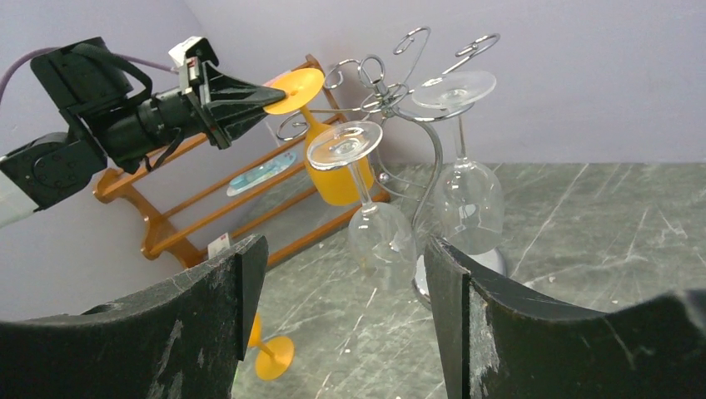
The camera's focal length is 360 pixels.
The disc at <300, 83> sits 29.5 cm from the gripper's fingertips.
